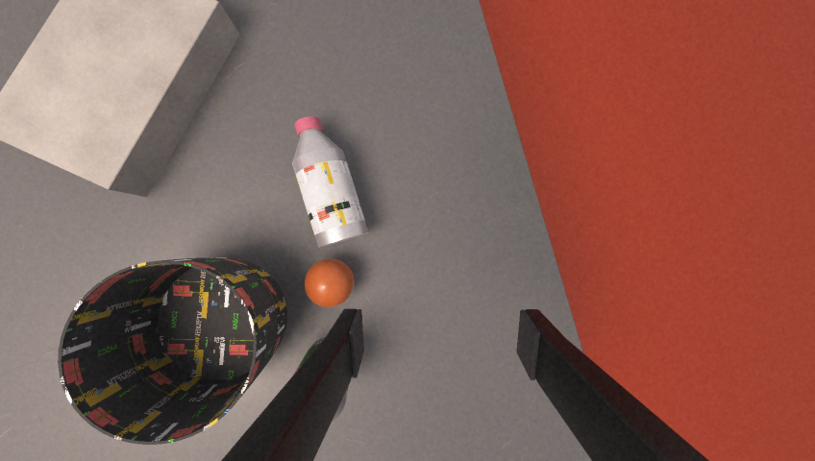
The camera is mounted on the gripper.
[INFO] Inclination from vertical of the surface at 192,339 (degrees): 90°
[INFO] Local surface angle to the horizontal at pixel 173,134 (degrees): 90°
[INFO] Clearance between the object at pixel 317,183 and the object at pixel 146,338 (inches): 2.7in
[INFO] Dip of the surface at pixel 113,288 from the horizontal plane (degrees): 90°
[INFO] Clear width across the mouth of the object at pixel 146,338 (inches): 5.9in
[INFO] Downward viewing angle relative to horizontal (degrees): 83°
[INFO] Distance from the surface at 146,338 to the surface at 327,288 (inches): 8.4in
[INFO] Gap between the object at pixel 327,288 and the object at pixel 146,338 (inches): 1.3in
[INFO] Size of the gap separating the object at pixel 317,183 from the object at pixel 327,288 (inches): 0.6in
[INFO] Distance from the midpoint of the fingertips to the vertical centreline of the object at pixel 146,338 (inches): 8.5in
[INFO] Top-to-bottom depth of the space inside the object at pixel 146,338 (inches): 4.1in
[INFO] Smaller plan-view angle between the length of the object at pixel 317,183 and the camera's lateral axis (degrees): 72°
